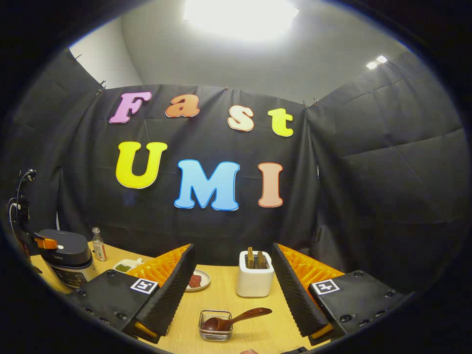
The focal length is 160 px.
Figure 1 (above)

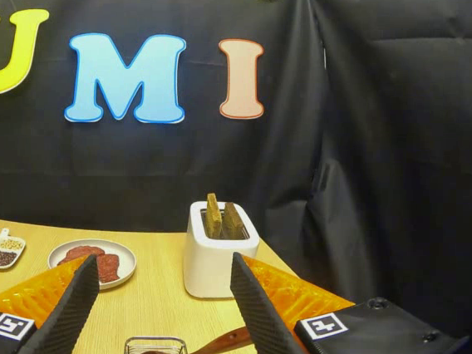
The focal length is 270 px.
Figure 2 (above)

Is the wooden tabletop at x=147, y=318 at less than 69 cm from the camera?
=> yep
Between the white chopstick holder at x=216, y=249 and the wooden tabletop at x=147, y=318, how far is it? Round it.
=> approx 20 cm
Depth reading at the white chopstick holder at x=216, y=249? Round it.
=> Close to 44 cm.
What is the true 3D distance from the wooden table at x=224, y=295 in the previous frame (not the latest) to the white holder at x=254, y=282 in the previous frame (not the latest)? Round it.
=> My estimate is 16 cm.
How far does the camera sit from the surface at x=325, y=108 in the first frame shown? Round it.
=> 101 cm.
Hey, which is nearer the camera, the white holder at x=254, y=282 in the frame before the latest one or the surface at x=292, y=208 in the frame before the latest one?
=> Looks like the white holder at x=254, y=282 in the frame before the latest one.
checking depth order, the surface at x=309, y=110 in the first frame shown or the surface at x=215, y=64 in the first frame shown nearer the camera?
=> The surface at x=309, y=110 in the first frame shown is closer to the camera.
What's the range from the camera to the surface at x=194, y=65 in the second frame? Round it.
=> 81 cm from the camera.
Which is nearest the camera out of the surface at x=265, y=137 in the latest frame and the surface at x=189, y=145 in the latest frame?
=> That would be the surface at x=189, y=145 in the latest frame.
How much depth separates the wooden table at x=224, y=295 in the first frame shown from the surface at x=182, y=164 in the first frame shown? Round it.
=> Estimated 48 cm.
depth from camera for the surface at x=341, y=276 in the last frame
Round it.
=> 81 cm or so.
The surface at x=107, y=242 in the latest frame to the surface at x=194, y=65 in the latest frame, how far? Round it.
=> They're about 68 cm apart.
